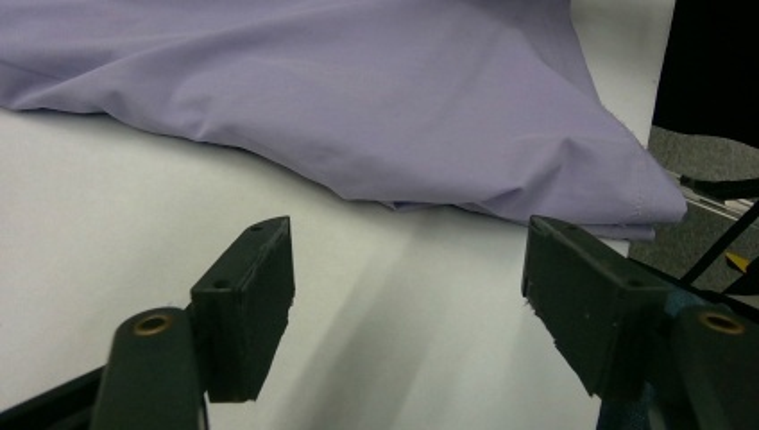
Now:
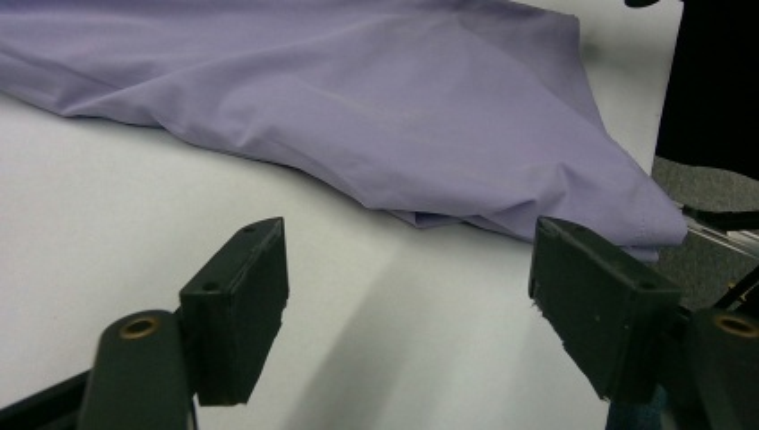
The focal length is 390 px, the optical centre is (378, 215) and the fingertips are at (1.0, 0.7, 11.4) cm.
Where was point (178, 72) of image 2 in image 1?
[126, 59]
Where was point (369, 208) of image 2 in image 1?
[346, 199]
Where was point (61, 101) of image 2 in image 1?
[4, 95]
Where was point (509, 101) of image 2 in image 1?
[495, 70]
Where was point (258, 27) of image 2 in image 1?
[220, 7]
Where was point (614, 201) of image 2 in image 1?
[609, 178]
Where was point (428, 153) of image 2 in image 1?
[407, 132]
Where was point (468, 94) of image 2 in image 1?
[451, 65]
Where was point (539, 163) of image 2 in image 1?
[529, 140]
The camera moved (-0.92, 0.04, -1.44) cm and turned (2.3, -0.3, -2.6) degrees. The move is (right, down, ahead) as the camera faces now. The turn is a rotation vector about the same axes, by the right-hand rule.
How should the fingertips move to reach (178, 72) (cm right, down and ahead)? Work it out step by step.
Same point in image 1: (126, 59)
Lens distortion: small
With the camera's turn undone = (126, 59) rotated by (-2.3, 0.3, 2.6) degrees = (140, 66)
Parallax in x = 140 - 178 = -38 px
Pixels from centre = 140 - 378 = -238 px
Depth = (focal length * move right - pixels from centre * move ahead) / parallax = (390 * (-0.92) - (-238) * (-1.44)) / (-38) = (-358.8 - 342.72) / (-38) = -701.52 / (-38) = 18.5 cm
Right of the camera ~ -9.6 cm
Down from the camera ~ -6.9 cm
Offset = (right, down, depth) - fingertips = (-9.6, -6.9, 18.5) - (1.0, 0.7, 11.4) = (-10.6, -7.6, 7.1) cm
Is that point where the fingertips would close? no
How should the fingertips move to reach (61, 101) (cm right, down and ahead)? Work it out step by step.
Same point in image 1: (4, 95)
Lens distortion: small
With the camera's turn undone = (4, 95) rotated by (-2.3, 0.3, 2.6) degrees = (18, 96)
Parallax in x = 18 - 61 = -43 px
Pixels from centre = 18 - 378 = -360 px
Depth = (focal length * move right - pixels from centre * move ahead) / parallax = (390 * (-0.92) - (-360) * (-1.44)) / (-43) = (-358.8 - 518.4) / (-43) = -877.2 / (-43) = 20.4 cm
Right of the camera ~ -16.8 cm
Down from the camera ~ -6.1 cm
Offset = (right, down, depth) - fingertips = (-16.8, -6.1, 20.4) - (1.0, 0.7, 11.4) = (-17.8, -6.8, 9.0) cm
Is that point where the fingertips would close? no
